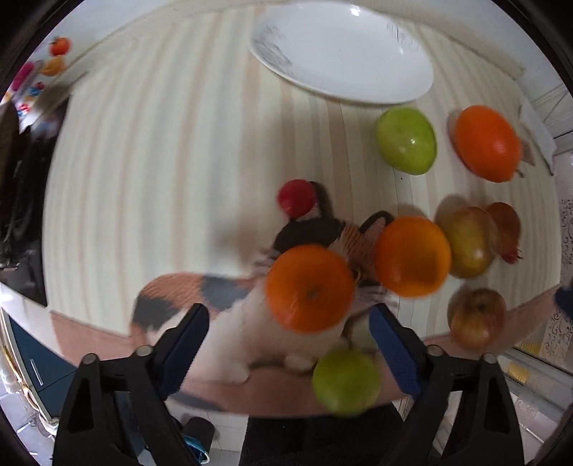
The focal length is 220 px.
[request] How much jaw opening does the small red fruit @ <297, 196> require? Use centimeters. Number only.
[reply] 2.4
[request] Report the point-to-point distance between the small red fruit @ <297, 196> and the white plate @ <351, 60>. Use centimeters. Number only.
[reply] 13.7
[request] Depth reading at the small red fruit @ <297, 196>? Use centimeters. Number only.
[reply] 13.2
